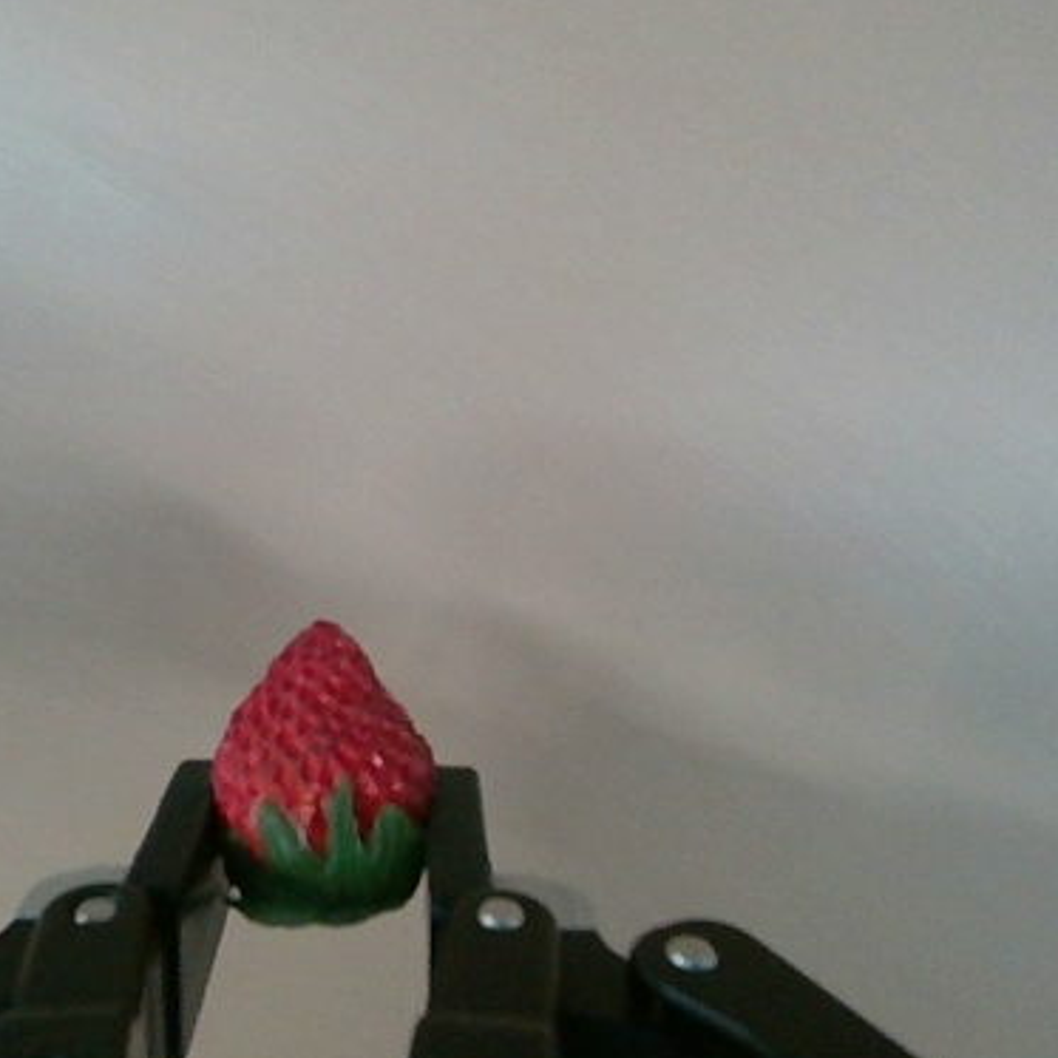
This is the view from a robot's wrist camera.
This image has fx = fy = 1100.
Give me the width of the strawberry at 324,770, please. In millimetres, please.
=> approx. 30 millimeters
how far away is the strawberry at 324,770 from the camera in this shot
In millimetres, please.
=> approx. 140 millimeters
